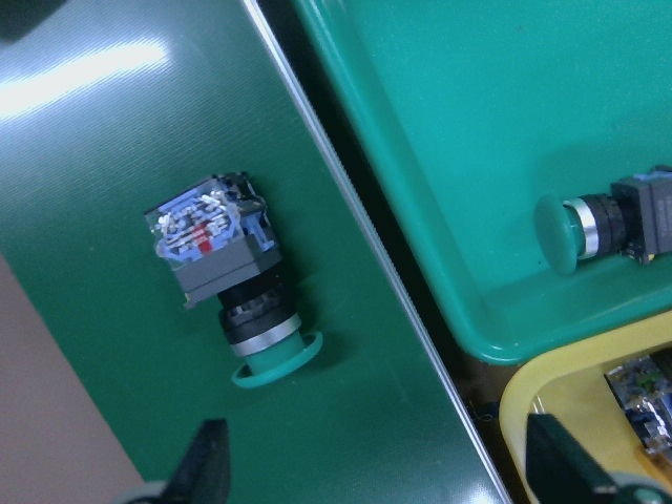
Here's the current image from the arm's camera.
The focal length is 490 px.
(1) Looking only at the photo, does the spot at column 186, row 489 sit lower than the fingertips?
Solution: yes
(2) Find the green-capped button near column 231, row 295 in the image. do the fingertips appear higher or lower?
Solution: lower
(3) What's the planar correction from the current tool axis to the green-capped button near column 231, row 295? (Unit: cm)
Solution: left by 5.2 cm / up by 3.9 cm
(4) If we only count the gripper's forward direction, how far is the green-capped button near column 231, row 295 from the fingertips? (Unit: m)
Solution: 0.026 m
